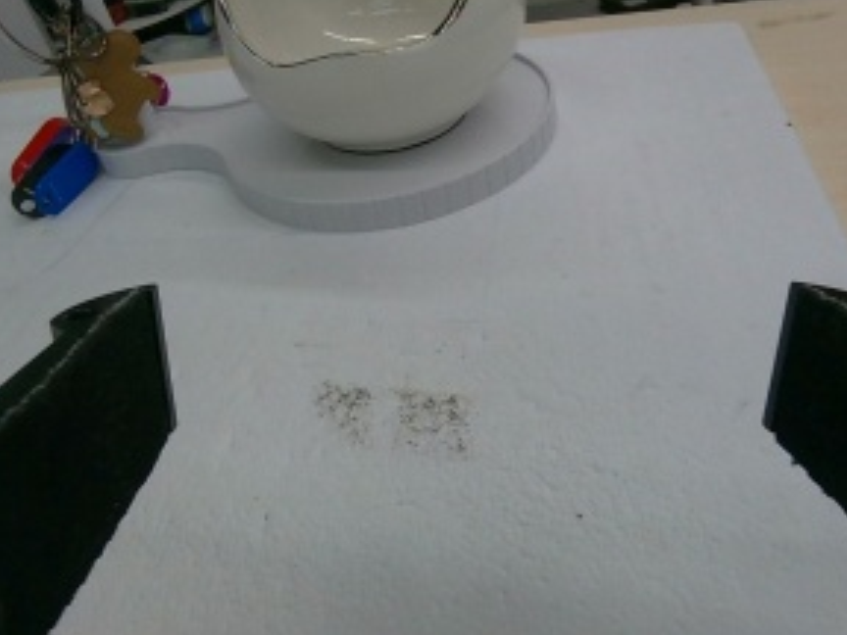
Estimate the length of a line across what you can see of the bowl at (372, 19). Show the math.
Real size ≈ 12.0 cm
Edges: (224, 42), (516, 42)
Size in the image = 516 - 224 = 292 px
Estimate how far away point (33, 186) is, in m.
0.324
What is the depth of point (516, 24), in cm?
26.7
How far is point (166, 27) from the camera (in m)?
2.775
